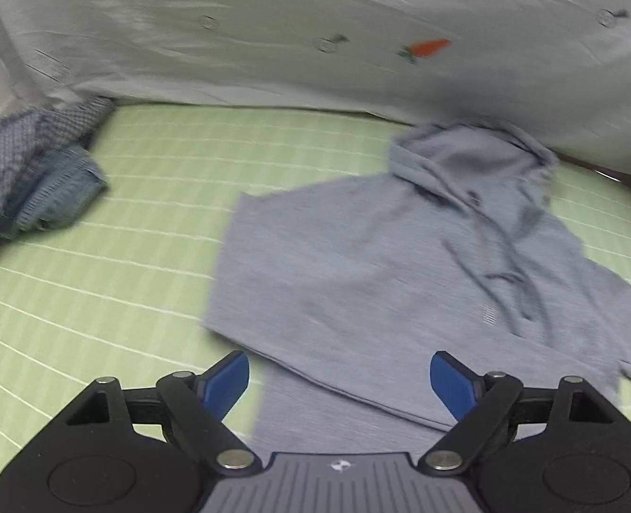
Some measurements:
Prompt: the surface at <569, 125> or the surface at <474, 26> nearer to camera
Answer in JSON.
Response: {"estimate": "surface at <474, 26>"}

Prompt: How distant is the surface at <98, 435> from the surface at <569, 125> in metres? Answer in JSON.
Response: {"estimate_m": 0.62}

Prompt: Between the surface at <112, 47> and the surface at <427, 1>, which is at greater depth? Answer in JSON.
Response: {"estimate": "surface at <112, 47>"}

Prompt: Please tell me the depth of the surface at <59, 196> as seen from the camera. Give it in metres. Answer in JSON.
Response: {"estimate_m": 0.37}

